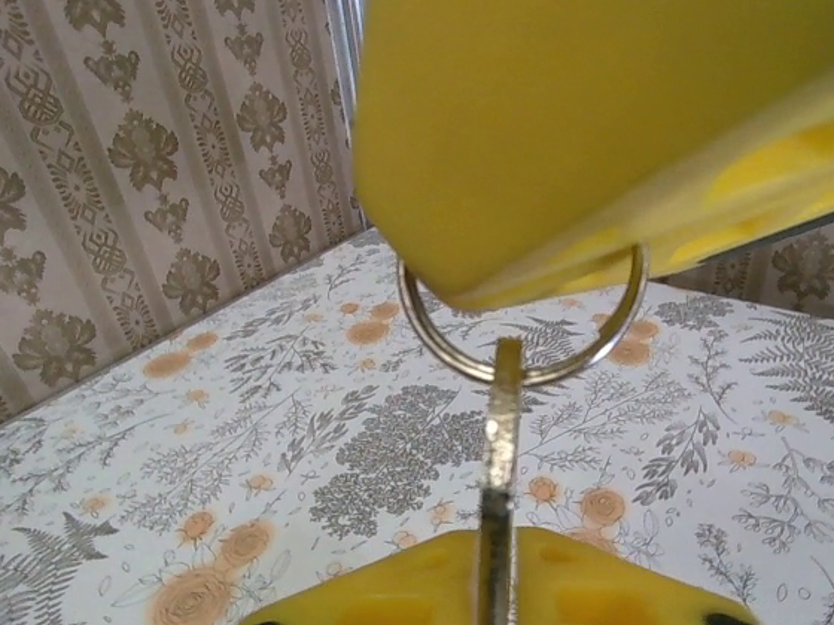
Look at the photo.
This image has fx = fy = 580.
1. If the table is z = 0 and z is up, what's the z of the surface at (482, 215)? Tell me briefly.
Measured up from the table, the surface at (482, 215) is at 27.1 centimetres.
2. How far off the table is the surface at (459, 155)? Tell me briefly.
Relative to the table, the height of the surface at (459, 155) is 27.5 centimetres.
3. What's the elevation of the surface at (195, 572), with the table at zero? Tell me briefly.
Measured up from the table, the surface at (195, 572) is at 0.0 centimetres.
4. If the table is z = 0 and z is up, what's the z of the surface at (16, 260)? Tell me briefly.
Measured up from the table, the surface at (16, 260) is at 10.5 centimetres.
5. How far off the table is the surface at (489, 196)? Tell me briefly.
The surface at (489, 196) is 27.2 centimetres above the table.
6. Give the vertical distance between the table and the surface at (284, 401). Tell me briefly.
The surface at (284, 401) is 0.0 centimetres above the table.
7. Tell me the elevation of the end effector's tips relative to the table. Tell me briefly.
The fingertips are 20.6 centimetres off the table.
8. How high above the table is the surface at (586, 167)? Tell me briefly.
The surface at (586, 167) is 27.5 centimetres above the table.
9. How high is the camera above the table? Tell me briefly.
The lens's height over the table is 28.6 centimetres.
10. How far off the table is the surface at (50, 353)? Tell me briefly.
Relative to the table, the height of the surface at (50, 353) is 2.0 centimetres.
